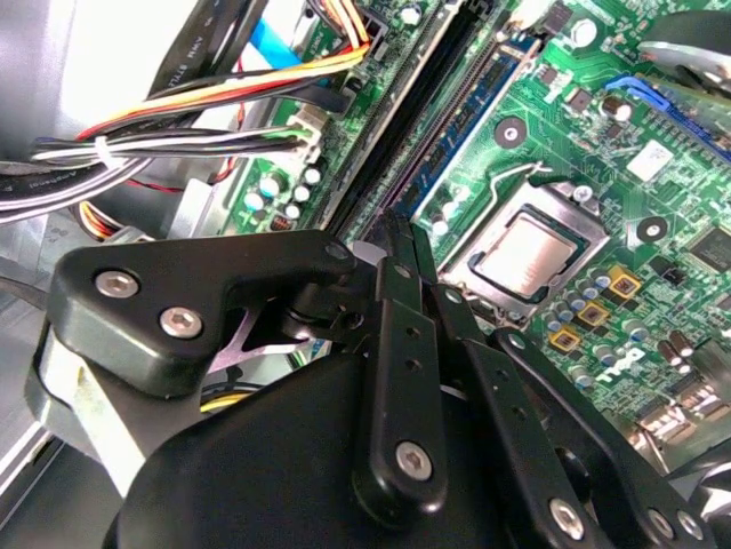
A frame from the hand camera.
<question>From this vantage point, how far off is the spot at (74, 71), in centimeters?</question>
<answer>Approximately 18.8 centimeters.</answer>
<question>What's the spatial distance between the spot at (74, 71) and the spot at (51, 422), in centimeters?</question>
<answer>approx 16.6 centimeters</answer>
<question>Which is at less depth: the spot at (604, 484) or the spot at (473, 524)?</question>
<answer>That would be the spot at (473, 524).</answer>
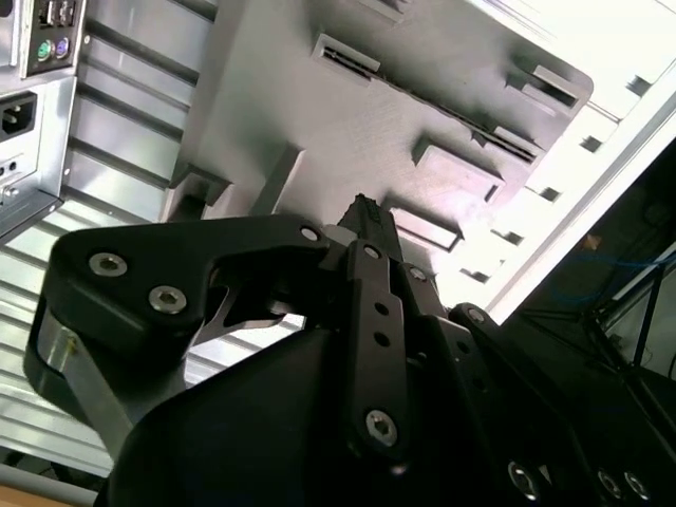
<question>From this vantage point, how far off is the spot at (27, 85), in centimeters?</question>
<answer>Approximately 21.6 centimeters.</answer>
<question>What's the spatial distance between the spot at (532, 212) and the spot at (145, 401), in centimeters?</question>
<answer>approx 28.8 centimeters</answer>
<question>Which is at less depth: the spot at (137, 312) or the spot at (592, 86)?</question>
<answer>That would be the spot at (137, 312).</answer>
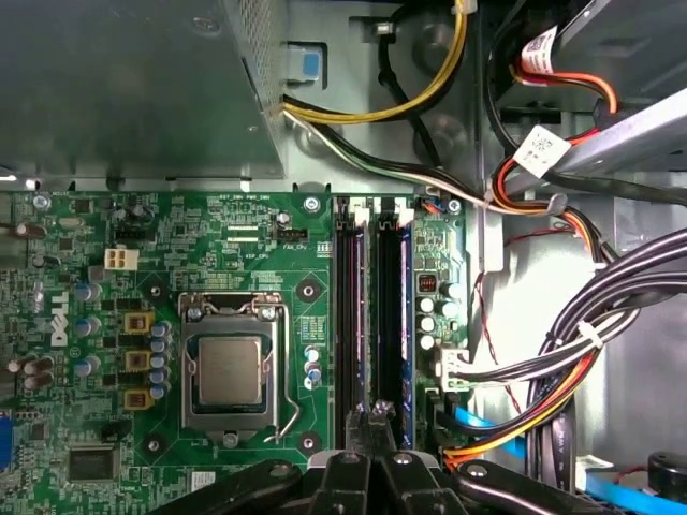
<question>From this vantage point, how far off is the spot at (142, 209), in centimeters?</question>
<answer>Approximately 21.0 centimeters.</answer>
<question>What's the spatial distance between the spot at (190, 388) and the spot at (116, 415), in centimeters?</question>
<answer>approx 4.1 centimeters</answer>
<question>Which is at less depth: the spot at (572, 270) or the spot at (116, 415)?</question>
<answer>That would be the spot at (116, 415).</answer>
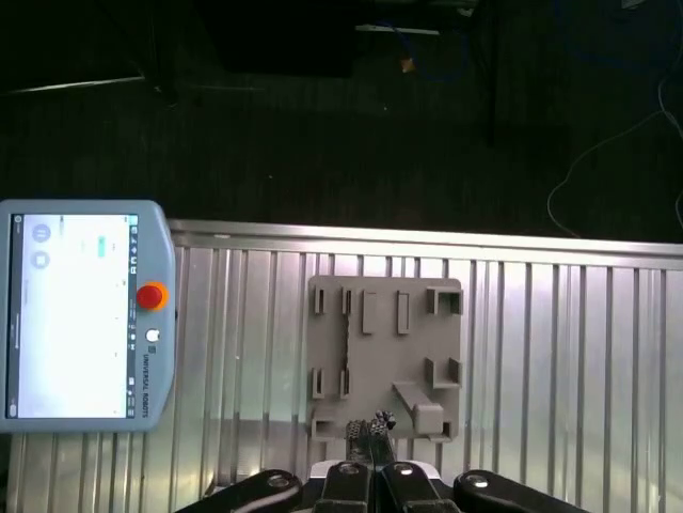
<question>From this vantage point, how far off is the spot at (107, 449), in centimeters?</question>
<answer>Approximately 56.3 centimeters.</answer>
<question>What's the spatial distance between the spot at (362, 210) and the spot at (647, 108), in centimeters?</question>
<answer>approx 109.4 centimeters</answer>
<question>Which is at less depth: the spot at (257, 398) or the spot at (661, 170)?</question>
<answer>That would be the spot at (257, 398).</answer>
